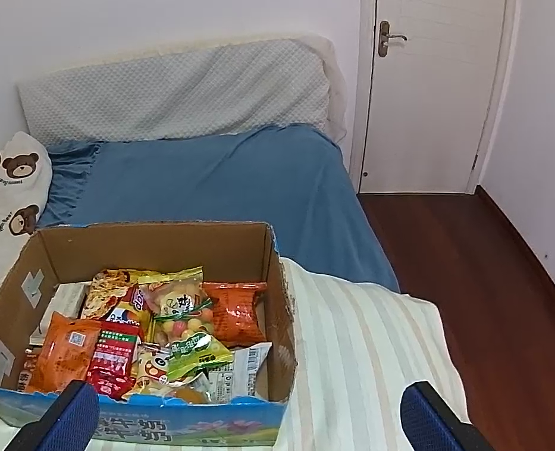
> how far away is the white door from the camera in this shot
I need it in meters. If it isn't there, say "not visible".
Roughly 1.58 m.
> Pixel (x=127, y=32) — depth (meters)?
Roughly 1.44 m.
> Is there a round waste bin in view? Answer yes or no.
No.
